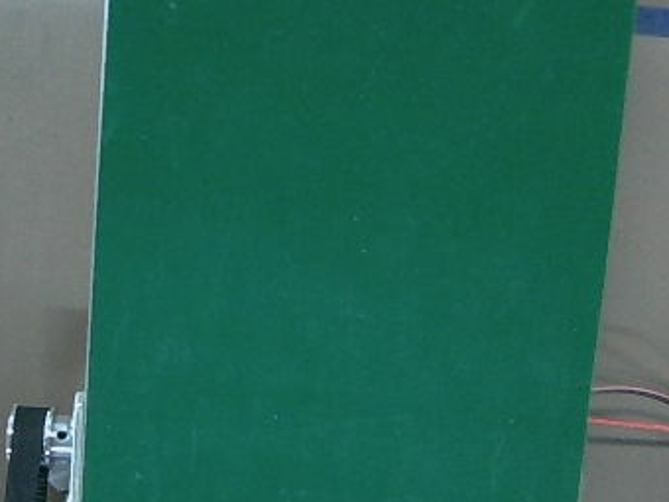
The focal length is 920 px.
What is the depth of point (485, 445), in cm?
27.1
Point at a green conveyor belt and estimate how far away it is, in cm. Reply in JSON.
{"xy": [370, 24], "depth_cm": 25.6}
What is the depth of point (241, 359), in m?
0.267
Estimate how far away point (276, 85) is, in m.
0.257
